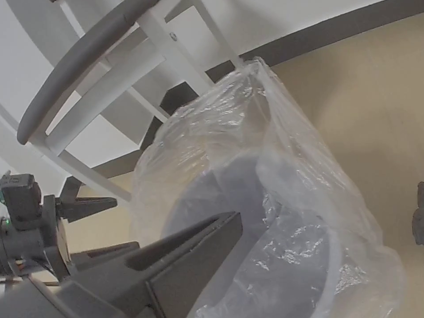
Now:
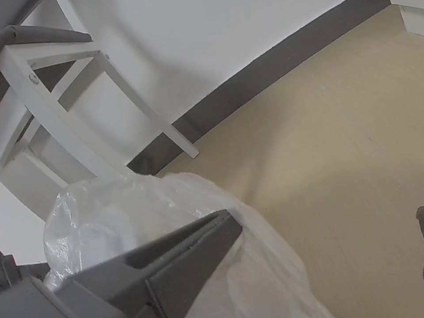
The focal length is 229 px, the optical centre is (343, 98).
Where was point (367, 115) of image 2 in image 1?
[405, 102]
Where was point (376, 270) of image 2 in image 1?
[381, 208]
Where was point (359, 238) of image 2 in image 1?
[376, 186]
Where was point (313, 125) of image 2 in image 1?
[362, 95]
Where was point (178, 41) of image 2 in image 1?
out of view
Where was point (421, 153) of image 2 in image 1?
out of view
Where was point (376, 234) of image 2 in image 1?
[387, 186]
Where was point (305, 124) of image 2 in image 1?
[356, 91]
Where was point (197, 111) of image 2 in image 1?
[263, 50]
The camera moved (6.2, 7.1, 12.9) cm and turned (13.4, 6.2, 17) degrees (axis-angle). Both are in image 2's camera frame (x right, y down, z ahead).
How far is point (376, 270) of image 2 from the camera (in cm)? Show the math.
Match in image 1: (381, 208)
Lens distortion: too large to triangulate
Depth ≈ 22.4 cm
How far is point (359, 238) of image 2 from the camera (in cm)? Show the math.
Match in image 1: (376, 186)
Lens distortion: too large to triangulate
Depth ≈ 26.2 cm
